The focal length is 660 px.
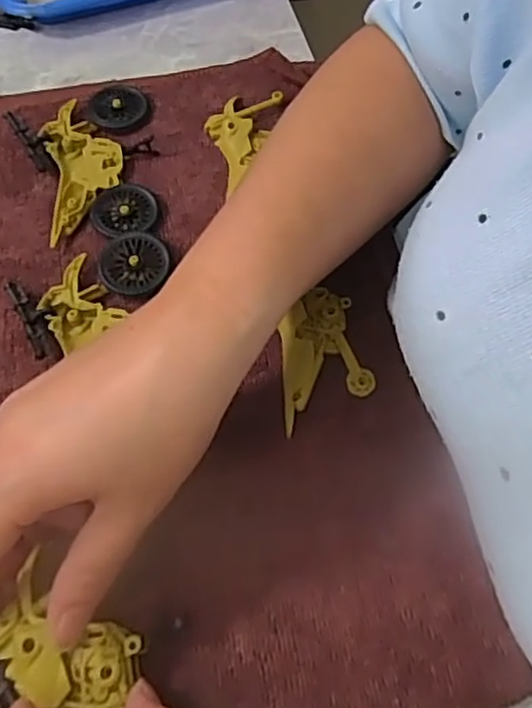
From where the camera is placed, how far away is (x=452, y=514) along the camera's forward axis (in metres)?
0.314

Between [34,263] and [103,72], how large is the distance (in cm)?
16.2

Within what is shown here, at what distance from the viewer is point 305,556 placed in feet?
1.037

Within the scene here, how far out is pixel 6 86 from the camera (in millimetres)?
450

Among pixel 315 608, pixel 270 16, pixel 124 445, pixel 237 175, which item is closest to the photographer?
pixel 124 445

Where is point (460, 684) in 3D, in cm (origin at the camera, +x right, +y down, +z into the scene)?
(7.9, 12.5, 29.2)

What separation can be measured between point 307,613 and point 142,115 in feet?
0.969

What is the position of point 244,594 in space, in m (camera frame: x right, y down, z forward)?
(-0.006, 0.094, 0.313)

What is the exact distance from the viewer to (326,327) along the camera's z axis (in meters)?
0.336

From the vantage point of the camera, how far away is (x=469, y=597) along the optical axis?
0.302m

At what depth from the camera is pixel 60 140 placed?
410mm

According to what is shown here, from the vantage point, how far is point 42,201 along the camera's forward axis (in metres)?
0.397

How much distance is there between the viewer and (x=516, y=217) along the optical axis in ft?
0.730

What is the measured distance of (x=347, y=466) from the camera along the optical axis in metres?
0.327

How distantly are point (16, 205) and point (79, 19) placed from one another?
0.590 feet

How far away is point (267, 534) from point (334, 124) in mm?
186

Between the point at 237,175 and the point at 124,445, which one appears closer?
the point at 124,445

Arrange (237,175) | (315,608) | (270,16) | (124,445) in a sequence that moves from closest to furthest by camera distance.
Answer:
1. (124,445)
2. (315,608)
3. (237,175)
4. (270,16)

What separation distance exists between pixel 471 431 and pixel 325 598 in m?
0.100

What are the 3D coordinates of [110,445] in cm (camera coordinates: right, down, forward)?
(-5.1, 2.7, 24.8)

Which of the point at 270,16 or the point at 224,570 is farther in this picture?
the point at 270,16

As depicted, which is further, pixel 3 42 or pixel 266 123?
pixel 3 42

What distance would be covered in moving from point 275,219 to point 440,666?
0.190 metres
